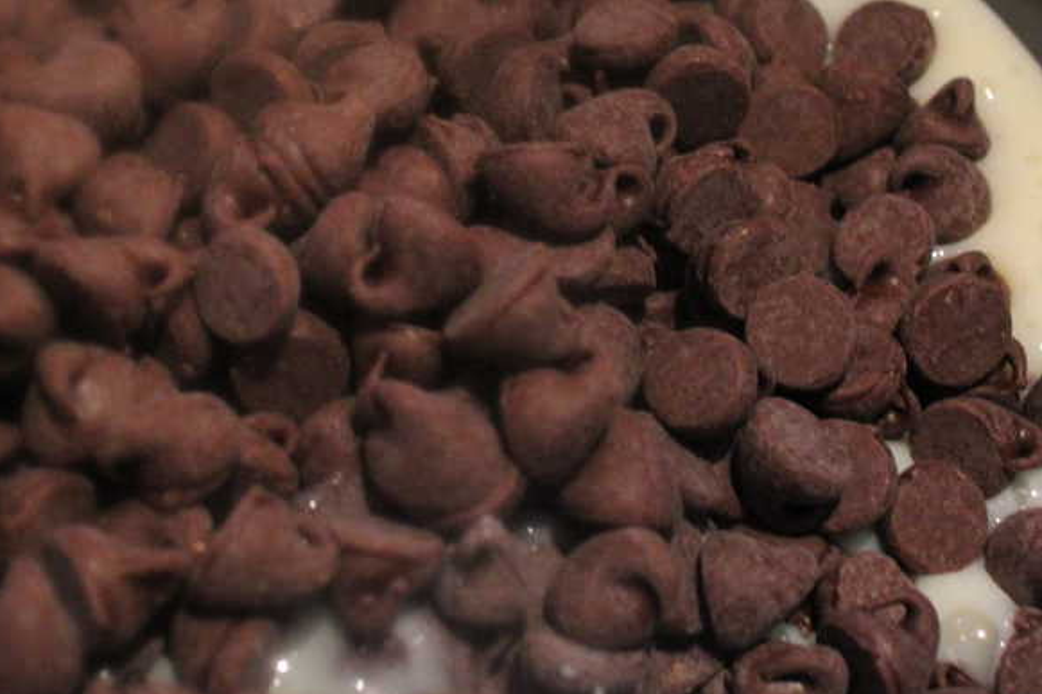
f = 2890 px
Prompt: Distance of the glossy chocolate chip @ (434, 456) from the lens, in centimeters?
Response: Around 20.3 centimeters.

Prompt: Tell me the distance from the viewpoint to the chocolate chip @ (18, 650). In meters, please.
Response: Around 0.193 meters.

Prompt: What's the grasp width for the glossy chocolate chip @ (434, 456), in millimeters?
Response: I'd estimate 9 millimeters.

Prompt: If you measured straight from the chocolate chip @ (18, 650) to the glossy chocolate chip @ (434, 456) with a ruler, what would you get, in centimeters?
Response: About 3.2 centimeters.

